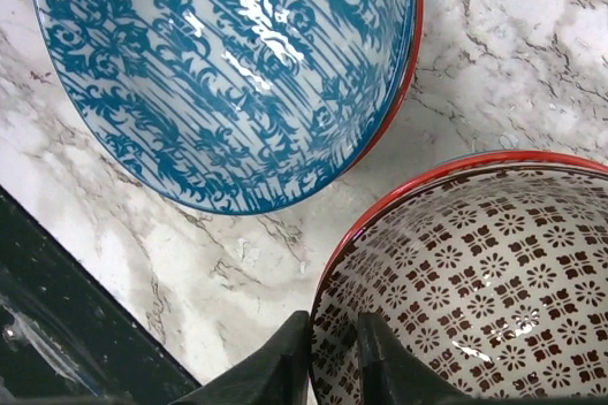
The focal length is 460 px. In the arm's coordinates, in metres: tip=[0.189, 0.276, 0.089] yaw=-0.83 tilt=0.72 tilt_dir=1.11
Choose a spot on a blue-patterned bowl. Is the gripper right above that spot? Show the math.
Blue-patterned bowl: at (236, 97)
Spot straight below the gripper: (334, 318)
Error right in the picture ~ -0.049 m
Error up in the picture ~ 0.076 m
Picture right, in the arm's axes = (cos(yaw), sin(yaw)) = (cos(-0.83), sin(-0.83)) = (0.675, -0.738)
Picture up, in the arm's axes = (-sin(yaw), cos(yaw)) = (0.738, 0.675)
Move = error right * picture right + error up * picture up = -0.049 * (0.675, -0.738) + 0.076 * (0.738, 0.675) = (0.023, 0.087) m
Target = tip + move = (0.189, 0.276) + (0.023, 0.087) = (0.212, 0.363) m
Distance to move = sqrt(0.023**2 + 0.087**2) = 0.090 m
Lined up (within 0.02 m)? 0.090 >= 0.02, so no
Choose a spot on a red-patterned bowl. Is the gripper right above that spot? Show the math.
Red-patterned bowl: at (531, 273)
Spot straight below the gripper: (334, 318)
Error right in the picture ~ 0.062 m
Error up in the picture ~ 0.013 m
Picture right, in the arm's axes = (cos(yaw), sin(yaw)) = (cos(-0.83), sin(-0.83)) = (0.675, -0.738)
Picture up, in the arm's axes = (-sin(yaw), cos(yaw)) = (0.738, 0.675)
Move = error right * picture right + error up * picture up = 0.062 * (0.675, -0.738) + 0.013 * (0.738, 0.675) = (0.051, -0.037) m
Target = tip + move = (0.189, 0.276) + (0.051, -0.037) = (0.240, 0.239) m
Distance to move = sqrt(0.051**2 + (-0.037)**2) = 0.063 m
Lined up (within 0.02 m)? 0.063 >= 0.02, so no
